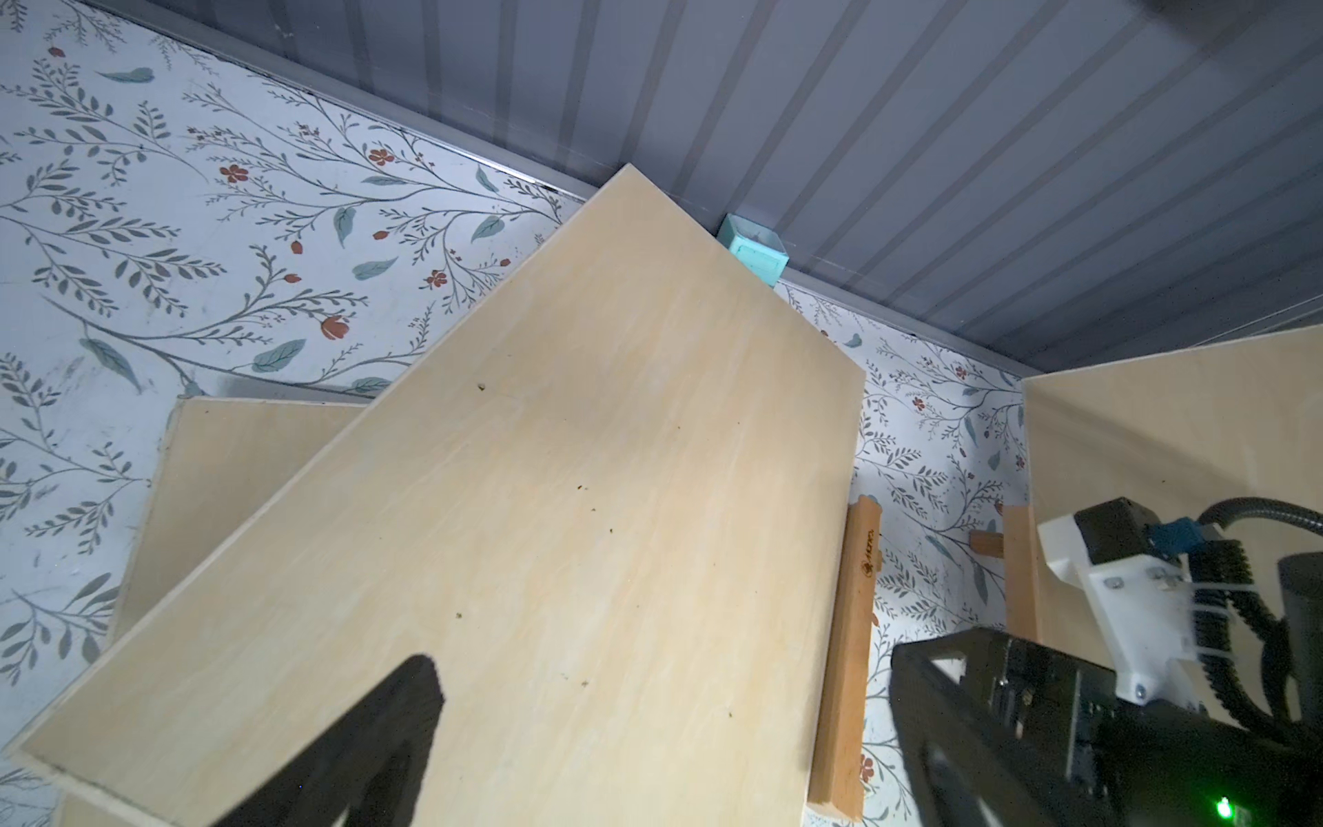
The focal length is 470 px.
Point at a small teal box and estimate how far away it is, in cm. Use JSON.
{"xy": [755, 245], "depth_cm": 43.3}
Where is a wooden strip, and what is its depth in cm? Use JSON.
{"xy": [838, 748], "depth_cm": 25.2}
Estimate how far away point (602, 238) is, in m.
0.341
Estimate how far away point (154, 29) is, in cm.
33.4
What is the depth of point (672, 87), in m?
0.370
